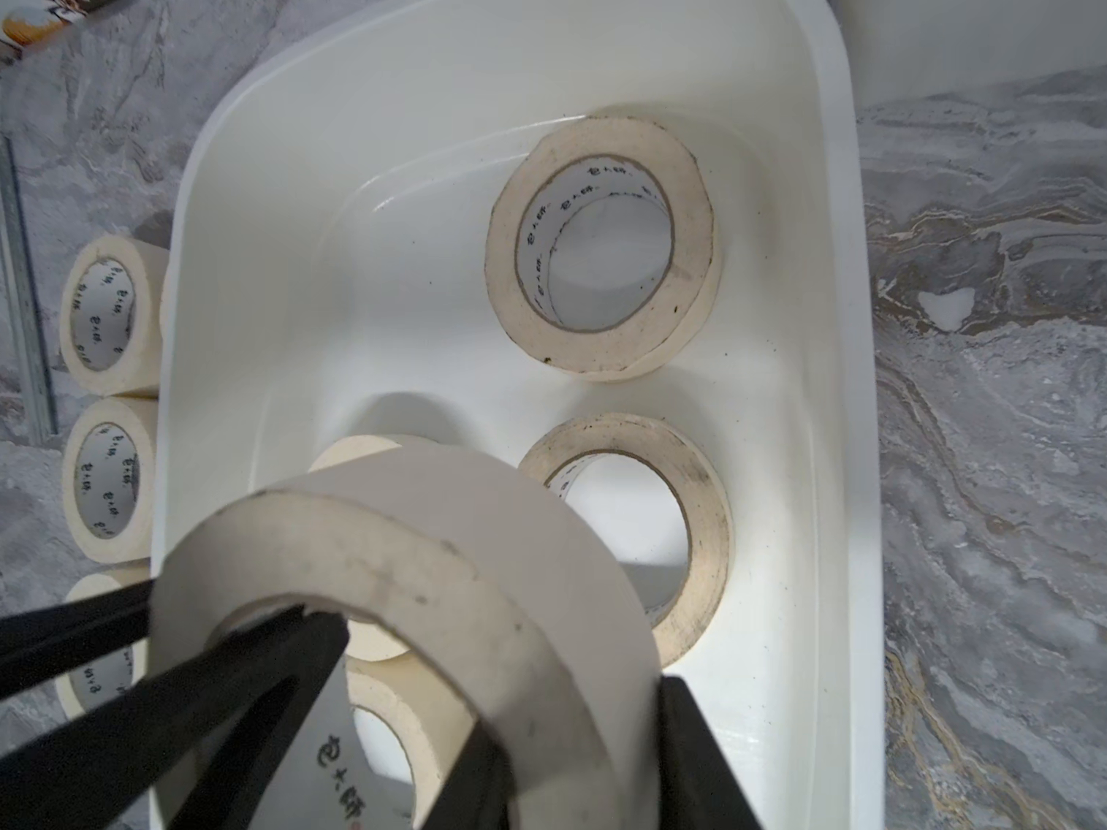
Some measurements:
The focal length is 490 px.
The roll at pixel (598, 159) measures 11.9 centimeters across.
